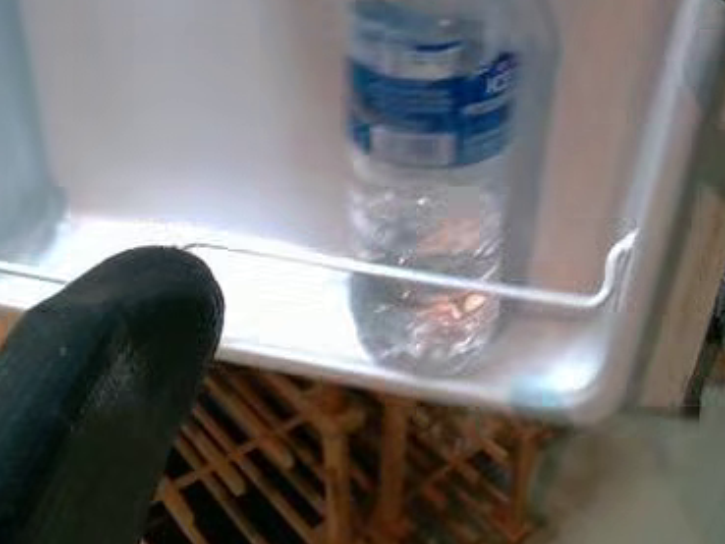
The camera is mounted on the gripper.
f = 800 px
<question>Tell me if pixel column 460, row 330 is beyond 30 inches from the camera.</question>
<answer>No</answer>
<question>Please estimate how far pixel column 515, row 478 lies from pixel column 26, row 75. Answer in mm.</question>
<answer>Roughly 681 millimeters</answer>
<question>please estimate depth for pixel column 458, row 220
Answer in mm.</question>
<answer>Roughly 341 millimeters</answer>
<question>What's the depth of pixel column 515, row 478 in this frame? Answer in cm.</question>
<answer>Roughly 89.1 centimeters</answer>
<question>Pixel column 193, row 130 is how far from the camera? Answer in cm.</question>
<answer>Roughly 39.6 centimeters</answer>
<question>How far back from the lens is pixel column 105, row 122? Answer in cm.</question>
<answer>Roughly 40.1 centimeters</answer>
